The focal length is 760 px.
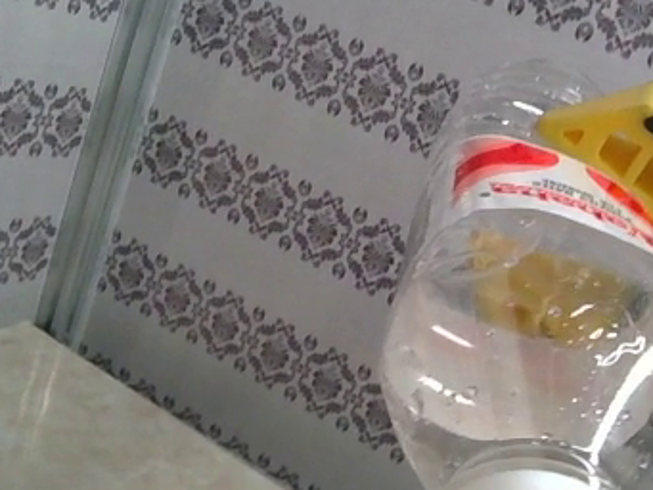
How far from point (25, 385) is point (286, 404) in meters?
0.229

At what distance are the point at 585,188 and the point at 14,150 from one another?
24.83 inches

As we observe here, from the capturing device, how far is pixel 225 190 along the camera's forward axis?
735 mm

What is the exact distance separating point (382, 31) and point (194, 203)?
0.249 metres

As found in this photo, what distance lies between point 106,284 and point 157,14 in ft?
0.916

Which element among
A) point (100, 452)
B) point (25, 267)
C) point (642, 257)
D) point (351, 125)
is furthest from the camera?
point (25, 267)

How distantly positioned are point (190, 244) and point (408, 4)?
1.021ft

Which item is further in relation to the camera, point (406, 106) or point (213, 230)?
point (213, 230)

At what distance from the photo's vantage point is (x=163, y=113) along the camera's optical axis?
29.72 inches

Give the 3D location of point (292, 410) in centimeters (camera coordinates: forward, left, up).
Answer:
(72.8, 3.2, -15.9)

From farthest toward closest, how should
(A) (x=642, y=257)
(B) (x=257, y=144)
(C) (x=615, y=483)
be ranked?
(B) (x=257, y=144) > (A) (x=642, y=257) > (C) (x=615, y=483)

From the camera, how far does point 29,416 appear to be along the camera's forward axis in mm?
636

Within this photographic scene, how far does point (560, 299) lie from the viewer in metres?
0.132

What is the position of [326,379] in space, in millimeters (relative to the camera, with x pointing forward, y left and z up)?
(708, -1, -126)

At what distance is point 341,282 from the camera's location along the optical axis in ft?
2.266

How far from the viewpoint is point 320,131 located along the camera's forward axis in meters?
0.684

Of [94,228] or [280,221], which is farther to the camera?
[94,228]

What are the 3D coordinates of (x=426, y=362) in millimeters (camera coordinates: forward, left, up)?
(135, -18, -21)

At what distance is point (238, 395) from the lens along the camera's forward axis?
0.753 meters

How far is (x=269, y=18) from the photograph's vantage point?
694 mm

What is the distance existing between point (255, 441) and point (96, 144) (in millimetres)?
330

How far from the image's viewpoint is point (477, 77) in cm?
61.5

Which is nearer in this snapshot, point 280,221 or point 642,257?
point 642,257
